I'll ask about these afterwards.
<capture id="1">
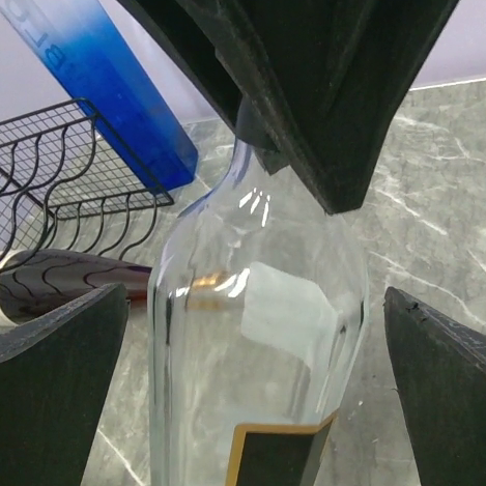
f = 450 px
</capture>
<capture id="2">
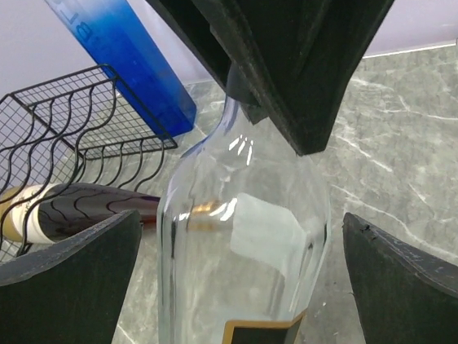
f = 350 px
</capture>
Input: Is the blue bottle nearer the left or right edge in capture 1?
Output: Left.
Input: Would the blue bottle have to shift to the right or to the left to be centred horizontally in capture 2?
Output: Right.
